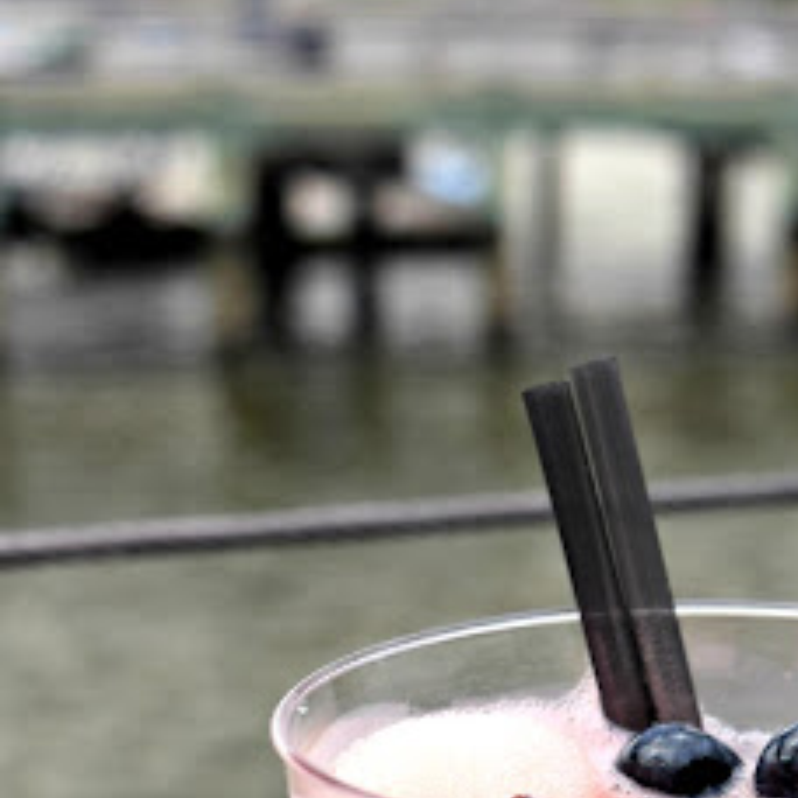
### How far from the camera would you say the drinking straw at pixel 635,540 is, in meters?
About 0.428 m.

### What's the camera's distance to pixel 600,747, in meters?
About 0.433 m.

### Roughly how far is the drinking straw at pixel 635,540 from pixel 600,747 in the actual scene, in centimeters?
About 2.5 cm.

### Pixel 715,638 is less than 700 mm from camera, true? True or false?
True.

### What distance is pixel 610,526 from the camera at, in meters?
About 0.427 m.

